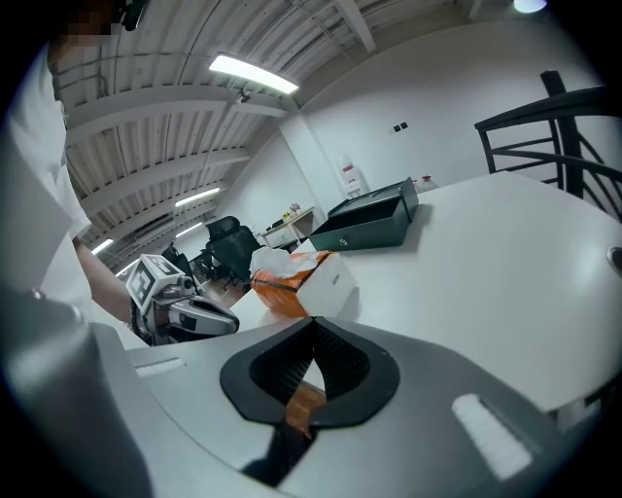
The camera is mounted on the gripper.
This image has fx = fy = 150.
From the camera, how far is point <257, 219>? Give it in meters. 3.65
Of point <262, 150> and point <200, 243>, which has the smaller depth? point <262, 150>
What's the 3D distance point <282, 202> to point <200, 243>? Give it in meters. 3.25
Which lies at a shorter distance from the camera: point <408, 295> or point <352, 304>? point <408, 295>
